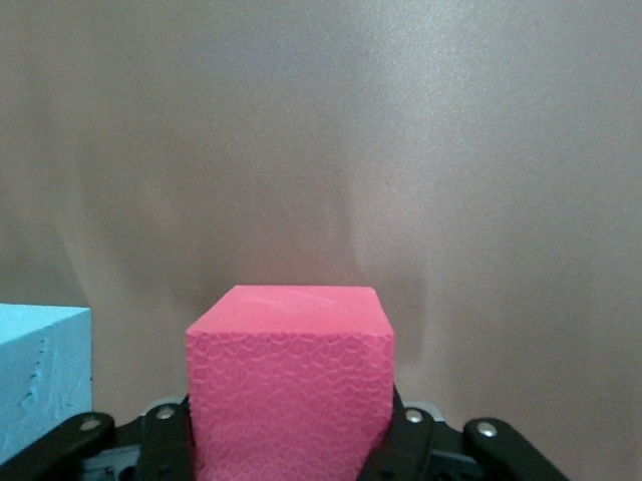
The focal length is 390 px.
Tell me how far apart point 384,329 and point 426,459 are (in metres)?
0.033

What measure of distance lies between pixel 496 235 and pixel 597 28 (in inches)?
3.52

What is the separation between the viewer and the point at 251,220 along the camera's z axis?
0.538 ft

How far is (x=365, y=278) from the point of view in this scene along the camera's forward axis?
0.537 feet

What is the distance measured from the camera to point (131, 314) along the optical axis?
0.170 m

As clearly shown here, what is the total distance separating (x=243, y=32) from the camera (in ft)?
0.518

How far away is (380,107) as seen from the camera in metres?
0.158

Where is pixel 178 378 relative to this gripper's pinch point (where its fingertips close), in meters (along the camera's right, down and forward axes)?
(-0.054, -0.003, 0.007)

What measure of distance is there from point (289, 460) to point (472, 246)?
4.23 inches

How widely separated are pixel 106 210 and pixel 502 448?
0.169 meters

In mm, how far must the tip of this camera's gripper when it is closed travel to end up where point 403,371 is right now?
45

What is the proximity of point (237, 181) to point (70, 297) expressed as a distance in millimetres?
91

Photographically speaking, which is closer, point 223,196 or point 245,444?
point 245,444

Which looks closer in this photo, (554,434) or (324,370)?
(324,370)

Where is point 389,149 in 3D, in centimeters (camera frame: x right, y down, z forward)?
(2.7, -3.9, 15.9)

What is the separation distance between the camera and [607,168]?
0.156m

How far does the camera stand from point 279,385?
101mm

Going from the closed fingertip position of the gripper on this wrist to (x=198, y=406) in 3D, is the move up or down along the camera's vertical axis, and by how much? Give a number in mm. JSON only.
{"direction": "up", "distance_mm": 19}

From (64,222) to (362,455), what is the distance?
154mm

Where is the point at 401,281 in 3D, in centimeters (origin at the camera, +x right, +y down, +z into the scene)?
(3.3, 1.5, 16.3)

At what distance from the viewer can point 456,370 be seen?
0.165 m

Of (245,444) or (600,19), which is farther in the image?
(600,19)

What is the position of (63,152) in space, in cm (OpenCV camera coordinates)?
(-11.2, -4.0, 16.5)

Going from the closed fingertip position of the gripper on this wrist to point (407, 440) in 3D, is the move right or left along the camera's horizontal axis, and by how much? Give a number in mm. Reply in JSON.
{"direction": "right", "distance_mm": 32}

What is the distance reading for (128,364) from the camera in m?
0.172
